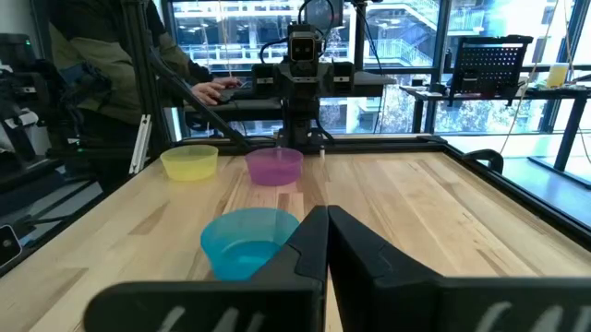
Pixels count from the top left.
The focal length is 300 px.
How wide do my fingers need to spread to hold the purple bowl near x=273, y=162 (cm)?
roughly 10.7 cm
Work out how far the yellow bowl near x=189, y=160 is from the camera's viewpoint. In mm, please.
I'd say 665 mm.
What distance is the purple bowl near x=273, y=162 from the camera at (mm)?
630 mm.
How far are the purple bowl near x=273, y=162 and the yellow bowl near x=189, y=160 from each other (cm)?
Roughly 19.4 cm in a straight line.
